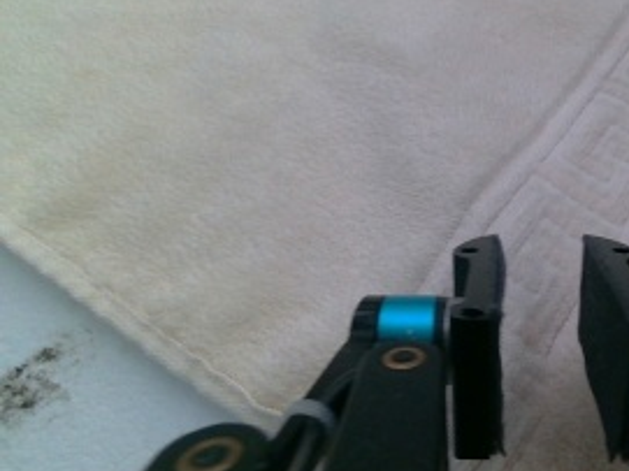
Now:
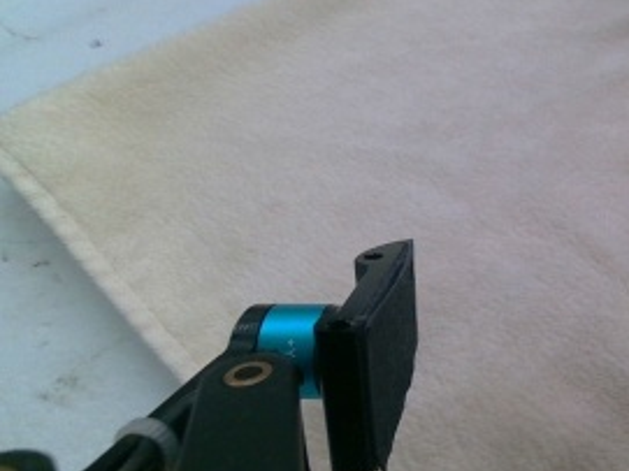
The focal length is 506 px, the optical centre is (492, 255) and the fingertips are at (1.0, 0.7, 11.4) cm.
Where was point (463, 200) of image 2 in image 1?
[275, 43]
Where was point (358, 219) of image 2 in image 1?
[167, 72]
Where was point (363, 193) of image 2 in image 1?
[175, 50]
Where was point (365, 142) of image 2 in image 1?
[180, 6]
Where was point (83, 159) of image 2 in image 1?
out of view
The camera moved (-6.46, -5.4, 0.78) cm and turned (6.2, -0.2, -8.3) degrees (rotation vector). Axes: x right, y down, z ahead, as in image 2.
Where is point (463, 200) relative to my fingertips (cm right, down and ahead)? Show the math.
Same point in image 1: (275, 43)
Lens distortion: small
With the camera's turn undone = (275, 43) rotated by (-6.2, 0.2, 8.3) degrees = (314, 78)
Disparity in x = 314 - 463 = -149 px
Pixels from centre = 314 - 492 = -178 px
Depth = (focal length * move right - pixels from centre * move ahead) / disparity = (506 * (-6.46) - (-178) * 0.78) / (-149) = (-3268.76 - (-138.84)) / (-149) = -3129.92 / (-149) = 21.0 cm
Right of the camera = (x - centre x) * depth / focal length = (463 - 492) * 21.0 / 506 = -1.2 cm
Down from the camera = (y - centre y) * depth / focal length = (200 - 255) * 21.0 / 506 = -2.3 cm
From the fingertips = (right, down, depth) - fingertips = (-1.2, -2.3, 21.0) - (1.0, 0.7, 11.4) = (-2.2, -3.0, 9.6) cm
Would the fingertips close on that exact spot? no
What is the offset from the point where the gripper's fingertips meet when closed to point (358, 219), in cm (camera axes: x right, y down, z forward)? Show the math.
Same point in image 1: (167, 72)
Lens distortion: small
With the camera's turn undone = (167, 72) rotated by (-6.2, 0.2, 8.3) degrees = (206, 89)
Disparity in x = 206 - 358 = -152 px
Pixels from centre = 206 - 492 = -286 px
Depth = (focal length * move right - pixels from centre * move ahead) / disparity = (506 * (-6.46) - (-286) * 0.78) / (-152) = (-3268.76 - (-223.08)) / (-152) = -3045.68 / (-152) = 20.0 cm
Right of the camera = (x - centre x) * depth / focal length = (358 - 492) * 20.0 / 506 = -5.3 cm
Down from the camera = (y - centre y) * depth / focal length = (219 - 255) * 20.0 / 506 = -1.4 cm
From the fingertips = (right, down, depth) - fingertips = (-5.3, -1.4, 20.0) - (1.0, 0.7, 11.4) = (-6.3, -2.1, 8.6) cm
Would the fingertips close on that exact spot? no
